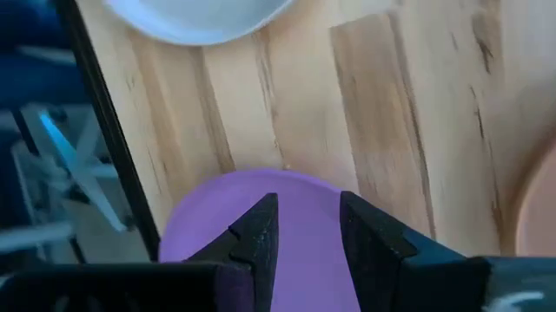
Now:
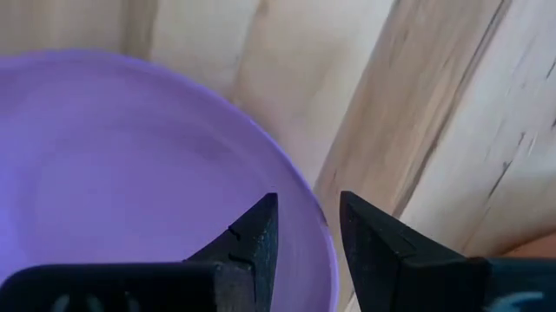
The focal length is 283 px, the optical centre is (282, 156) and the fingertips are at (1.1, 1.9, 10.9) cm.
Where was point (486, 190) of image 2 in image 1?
[477, 134]
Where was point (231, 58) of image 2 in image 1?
[272, 143]
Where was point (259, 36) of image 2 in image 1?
[280, 126]
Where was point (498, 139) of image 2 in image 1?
[456, 100]
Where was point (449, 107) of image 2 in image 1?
[408, 99]
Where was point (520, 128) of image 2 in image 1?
[466, 86]
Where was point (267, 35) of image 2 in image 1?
[284, 123]
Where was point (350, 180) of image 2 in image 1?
[380, 182]
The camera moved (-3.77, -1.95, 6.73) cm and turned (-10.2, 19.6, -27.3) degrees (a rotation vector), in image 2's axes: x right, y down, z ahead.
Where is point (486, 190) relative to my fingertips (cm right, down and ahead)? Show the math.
In image 1: (477, 134)
Lens distortion: small
With the camera's turn undone = (477, 134) rotated by (10.2, -19.6, 27.3) degrees = (362, 150)
Parallax in x = 362 - 486 = -124 px
Pixels from centre = 362 - 282 = 80 px
Depth = (focal length * move right - pixels from centre * move ahead) / parallax = (283 * (-3.77) - 80 * 6.73) / (-124) = (-1066.91 - 538.4) / (-124) = -1605.31 / (-124) = 12.9 cm
Right of the camera = (x - centre x) * depth / focal length = (486 - 282) * 12.9 / 283 = 9.3 cm
Down from the camera = (y - centre y) * depth / focal length = (190 - 156) * 12.9 / 283 = 1.5 cm
Offset = (right, down, depth) - fingertips = (9.3, 1.5, 12.9) - (1.1, 1.9, 10.9) = (8.2, -0.4, 2.0) cm
Would the fingertips close on that exact spot? no
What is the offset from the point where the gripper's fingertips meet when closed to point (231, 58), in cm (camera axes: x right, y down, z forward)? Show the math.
In image 1: (272, 143)
Lens distortion: small
With the camera's turn undone = (272, 143) rotated by (10.2, -19.6, 27.3) degrees = (193, 63)
Parallax in x = 193 - 231 = -38 px
Pixels from centre = 193 - 282 = -89 px
Depth = (focal length * move right - pixels from centre * move ahead) / parallax = (283 * (-3.77) - (-89) * 6.73) / (-38) = (-1066.91 - (-598.97)) / (-38) = -467.94 / (-38) = 12.3 cm
Right of the camera = (x - centre x) * depth / focal length = (231 - 282) * 12.3 / 283 = -2.2 cm
Down from the camera = (y - centre y) * depth / focal length = (58 - 156) * 12.3 / 283 = -4.3 cm
Offset = (right, down, depth) - fingertips = (-2.2, -4.3, 12.3) - (1.1, 1.9, 10.9) = (-3.3, -6.2, 1.4) cm
Would the fingertips close on that exact spot? no
